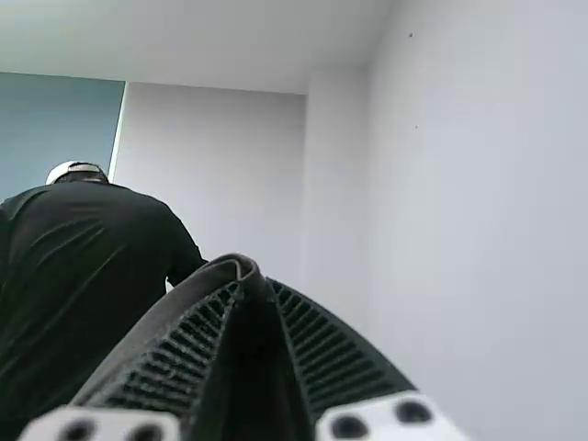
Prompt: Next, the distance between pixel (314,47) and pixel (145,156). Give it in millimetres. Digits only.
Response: 695

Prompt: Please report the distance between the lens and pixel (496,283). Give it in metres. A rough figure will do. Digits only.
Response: 0.60

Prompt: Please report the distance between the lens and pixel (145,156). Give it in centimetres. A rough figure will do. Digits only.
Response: 148

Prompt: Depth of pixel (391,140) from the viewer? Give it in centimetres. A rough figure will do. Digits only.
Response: 104

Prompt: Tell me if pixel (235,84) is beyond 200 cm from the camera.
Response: no

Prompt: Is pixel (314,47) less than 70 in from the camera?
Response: yes

